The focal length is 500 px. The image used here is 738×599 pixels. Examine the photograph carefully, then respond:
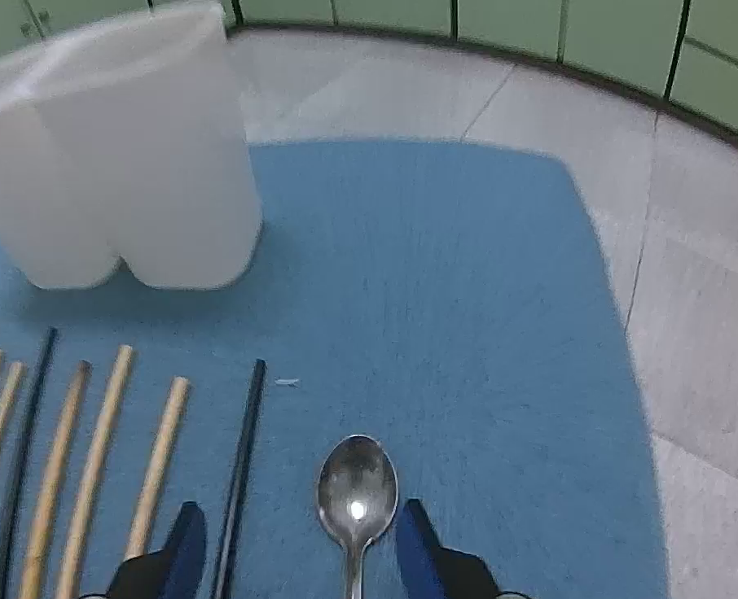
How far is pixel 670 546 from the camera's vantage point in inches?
22.72

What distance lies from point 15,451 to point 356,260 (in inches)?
7.38

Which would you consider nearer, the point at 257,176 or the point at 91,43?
the point at 91,43

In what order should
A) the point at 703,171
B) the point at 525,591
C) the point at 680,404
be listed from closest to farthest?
the point at 525,591 < the point at 680,404 < the point at 703,171

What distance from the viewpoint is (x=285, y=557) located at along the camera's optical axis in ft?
0.50

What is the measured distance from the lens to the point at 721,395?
2.405ft

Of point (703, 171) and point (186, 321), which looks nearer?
point (186, 321)

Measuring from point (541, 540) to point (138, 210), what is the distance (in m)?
0.20

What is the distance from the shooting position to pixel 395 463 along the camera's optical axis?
17.5 cm

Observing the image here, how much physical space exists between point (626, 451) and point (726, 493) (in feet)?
2.30

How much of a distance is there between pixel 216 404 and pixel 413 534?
118 millimetres

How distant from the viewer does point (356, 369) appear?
202 millimetres

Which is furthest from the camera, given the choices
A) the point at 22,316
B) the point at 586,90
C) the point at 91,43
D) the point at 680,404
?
the point at 586,90

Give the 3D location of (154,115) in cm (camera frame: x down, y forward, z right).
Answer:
(-6.7, 15.4, -7.1)

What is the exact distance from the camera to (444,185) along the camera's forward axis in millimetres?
278

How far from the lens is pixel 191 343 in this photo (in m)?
0.21

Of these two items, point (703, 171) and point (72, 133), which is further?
point (703, 171)

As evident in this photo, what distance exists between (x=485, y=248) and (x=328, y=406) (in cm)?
11.3

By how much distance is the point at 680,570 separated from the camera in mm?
551

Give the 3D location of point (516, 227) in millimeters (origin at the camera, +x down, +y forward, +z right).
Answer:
(-39, 255, 77)

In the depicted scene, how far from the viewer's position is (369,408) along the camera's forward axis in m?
0.19

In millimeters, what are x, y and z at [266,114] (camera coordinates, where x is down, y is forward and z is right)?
(-546, 1365, -277)

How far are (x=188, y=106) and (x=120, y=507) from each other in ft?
0.51
